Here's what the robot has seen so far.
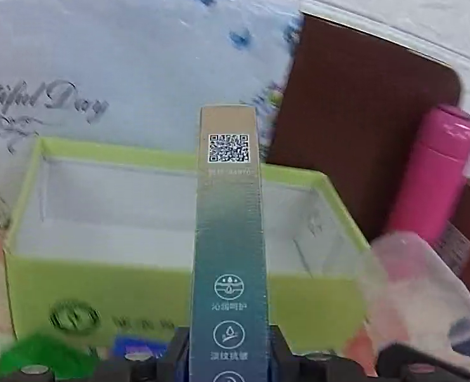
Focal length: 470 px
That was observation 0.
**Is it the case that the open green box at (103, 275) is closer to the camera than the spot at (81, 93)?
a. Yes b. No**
a.

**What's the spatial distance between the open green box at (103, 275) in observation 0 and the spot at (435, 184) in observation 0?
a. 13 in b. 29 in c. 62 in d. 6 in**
a.

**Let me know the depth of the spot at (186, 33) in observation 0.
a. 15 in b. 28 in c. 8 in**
a.

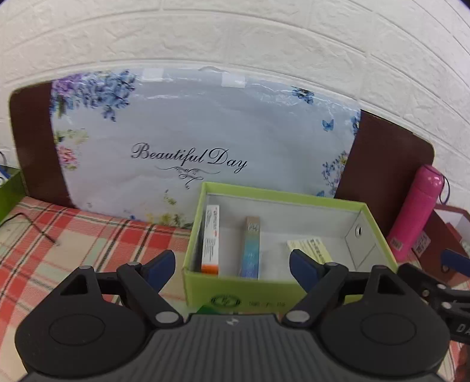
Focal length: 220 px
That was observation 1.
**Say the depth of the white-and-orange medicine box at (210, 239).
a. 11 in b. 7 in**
a.

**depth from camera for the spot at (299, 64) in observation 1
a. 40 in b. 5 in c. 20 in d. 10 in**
d.

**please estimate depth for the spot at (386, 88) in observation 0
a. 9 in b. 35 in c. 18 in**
c.

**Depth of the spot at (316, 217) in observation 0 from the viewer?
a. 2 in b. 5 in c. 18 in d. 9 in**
c.

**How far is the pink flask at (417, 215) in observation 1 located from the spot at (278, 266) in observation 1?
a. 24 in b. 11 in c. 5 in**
b.

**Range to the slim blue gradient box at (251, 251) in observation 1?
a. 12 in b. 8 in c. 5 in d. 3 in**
a.

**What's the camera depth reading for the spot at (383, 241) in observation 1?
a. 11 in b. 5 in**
a.

